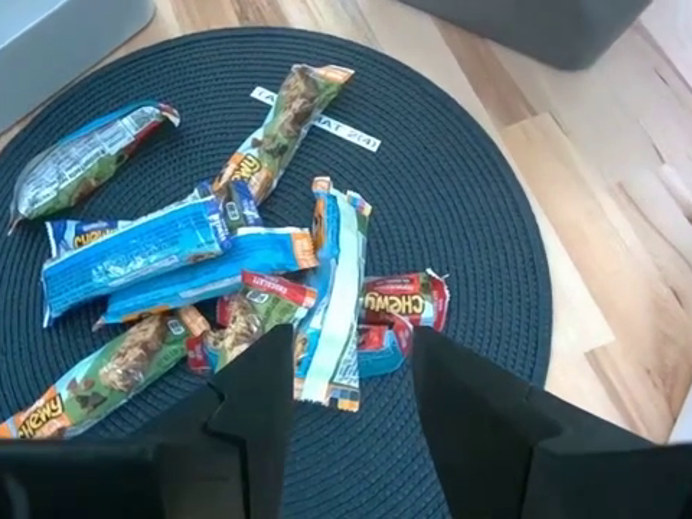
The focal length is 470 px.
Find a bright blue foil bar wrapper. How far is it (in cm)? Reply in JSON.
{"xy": [178, 237], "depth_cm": 25.4}
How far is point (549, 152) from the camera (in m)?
0.30
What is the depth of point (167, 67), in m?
0.34
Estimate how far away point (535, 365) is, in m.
0.26
